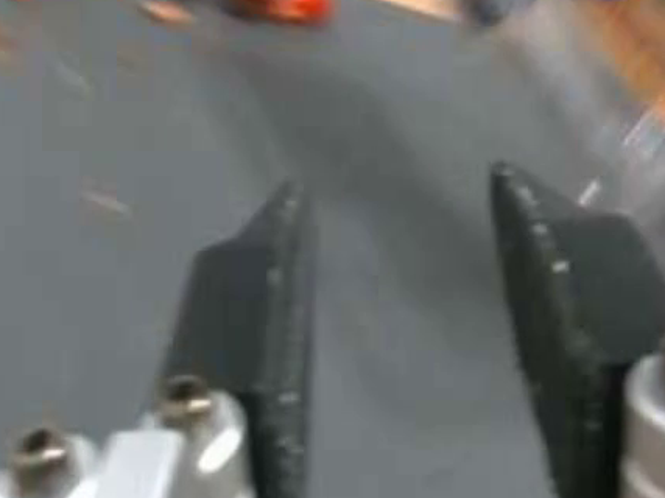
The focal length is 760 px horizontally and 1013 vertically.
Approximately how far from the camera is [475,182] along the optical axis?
1.295 feet

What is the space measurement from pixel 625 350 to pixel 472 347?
19.9 cm

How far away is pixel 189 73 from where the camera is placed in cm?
34.5

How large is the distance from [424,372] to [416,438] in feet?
0.091

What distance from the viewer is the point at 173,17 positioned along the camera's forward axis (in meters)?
0.380

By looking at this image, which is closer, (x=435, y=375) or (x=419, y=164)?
(x=435, y=375)

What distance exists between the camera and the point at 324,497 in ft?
0.673

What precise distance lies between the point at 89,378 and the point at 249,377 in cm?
12.3

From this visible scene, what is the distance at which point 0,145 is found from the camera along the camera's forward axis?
0.249m

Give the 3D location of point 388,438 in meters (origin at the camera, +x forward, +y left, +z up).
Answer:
(0.232, -0.017, -0.042)

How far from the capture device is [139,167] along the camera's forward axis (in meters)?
0.275

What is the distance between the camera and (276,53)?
404 millimetres

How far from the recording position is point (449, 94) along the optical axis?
47.9 cm

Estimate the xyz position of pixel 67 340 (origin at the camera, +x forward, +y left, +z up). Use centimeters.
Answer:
(20.5, 7.1, -1.8)

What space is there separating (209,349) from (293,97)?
288 mm

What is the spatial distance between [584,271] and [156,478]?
0.193ft

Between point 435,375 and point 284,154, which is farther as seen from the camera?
point 284,154

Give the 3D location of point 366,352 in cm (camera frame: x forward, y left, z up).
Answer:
(25.5, -1.1, -2.5)

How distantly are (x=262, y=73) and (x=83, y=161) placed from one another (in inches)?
5.28

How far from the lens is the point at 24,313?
0.669 feet
